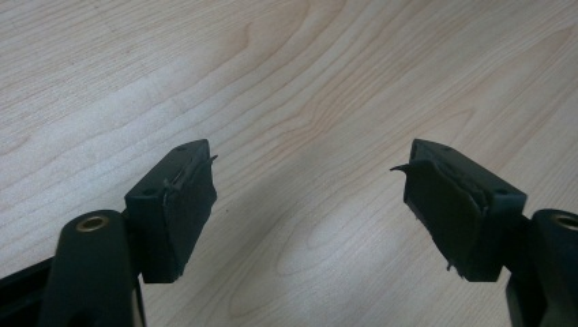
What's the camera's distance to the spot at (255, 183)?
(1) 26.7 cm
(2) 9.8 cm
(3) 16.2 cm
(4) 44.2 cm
3
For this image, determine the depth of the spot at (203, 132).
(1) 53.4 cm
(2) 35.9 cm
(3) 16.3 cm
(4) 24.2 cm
3
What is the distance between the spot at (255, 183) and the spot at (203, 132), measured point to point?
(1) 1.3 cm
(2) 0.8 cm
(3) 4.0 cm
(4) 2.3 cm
3
